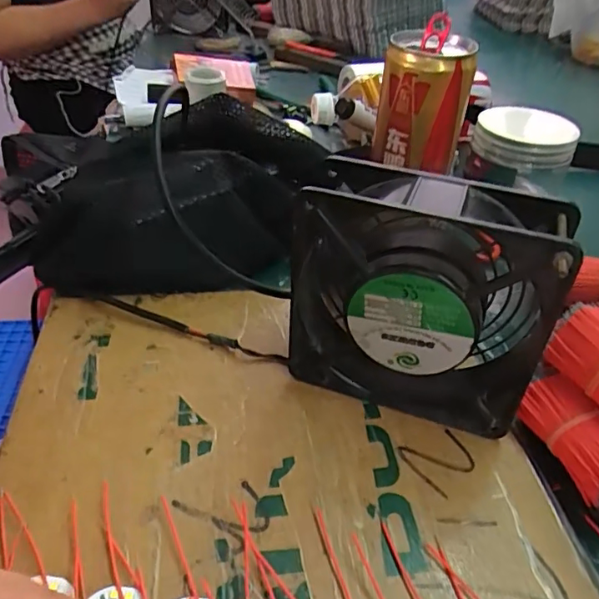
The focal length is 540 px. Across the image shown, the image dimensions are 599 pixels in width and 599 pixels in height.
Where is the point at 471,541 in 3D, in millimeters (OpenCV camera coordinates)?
(76, 107, 239)

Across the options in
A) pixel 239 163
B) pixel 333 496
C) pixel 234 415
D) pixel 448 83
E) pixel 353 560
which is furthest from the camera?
pixel 239 163

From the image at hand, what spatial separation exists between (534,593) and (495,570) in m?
0.02

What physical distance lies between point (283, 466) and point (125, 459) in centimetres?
7.7

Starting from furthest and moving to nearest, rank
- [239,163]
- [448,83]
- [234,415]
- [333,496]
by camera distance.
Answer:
[239,163] → [448,83] → [234,415] → [333,496]

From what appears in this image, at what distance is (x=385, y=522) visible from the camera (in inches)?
9.65

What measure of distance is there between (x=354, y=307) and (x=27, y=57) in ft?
3.69

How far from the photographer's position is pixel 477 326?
9.72 inches

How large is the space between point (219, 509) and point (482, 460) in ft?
0.43

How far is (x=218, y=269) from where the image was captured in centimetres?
36.5

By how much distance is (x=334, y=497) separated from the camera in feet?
0.83

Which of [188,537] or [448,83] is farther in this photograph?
[448,83]

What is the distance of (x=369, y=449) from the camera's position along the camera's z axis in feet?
0.90

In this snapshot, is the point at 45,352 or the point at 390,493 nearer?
the point at 390,493

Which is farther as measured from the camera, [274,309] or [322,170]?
[274,309]

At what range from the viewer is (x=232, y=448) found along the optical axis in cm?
27.1

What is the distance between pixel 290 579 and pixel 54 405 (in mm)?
153

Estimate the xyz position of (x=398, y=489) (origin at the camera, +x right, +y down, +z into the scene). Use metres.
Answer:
(0.047, 0.090, 0.257)

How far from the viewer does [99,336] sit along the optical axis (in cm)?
32.9

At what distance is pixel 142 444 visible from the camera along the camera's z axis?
271 mm

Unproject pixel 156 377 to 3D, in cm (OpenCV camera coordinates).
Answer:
(-8.1, 4.4, 30.7)

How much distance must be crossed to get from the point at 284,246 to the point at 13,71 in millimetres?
1010

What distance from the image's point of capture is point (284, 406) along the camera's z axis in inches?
11.74
